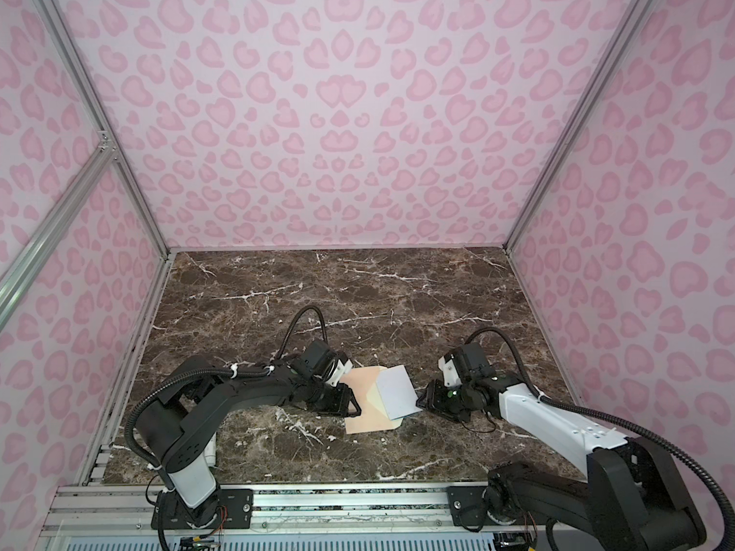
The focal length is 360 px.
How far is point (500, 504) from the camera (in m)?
0.662
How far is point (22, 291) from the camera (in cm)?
64.8
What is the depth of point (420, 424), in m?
0.859
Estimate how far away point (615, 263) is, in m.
0.849
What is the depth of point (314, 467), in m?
0.803
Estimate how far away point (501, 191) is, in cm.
110.4
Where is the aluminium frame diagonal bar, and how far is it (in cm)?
(60, 212), 75.6 cm
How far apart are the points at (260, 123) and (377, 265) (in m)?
0.555
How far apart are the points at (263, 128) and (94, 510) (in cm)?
96.3
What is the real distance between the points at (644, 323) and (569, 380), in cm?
26.5
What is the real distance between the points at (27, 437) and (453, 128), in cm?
119.6
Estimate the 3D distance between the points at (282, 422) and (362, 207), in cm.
67.3
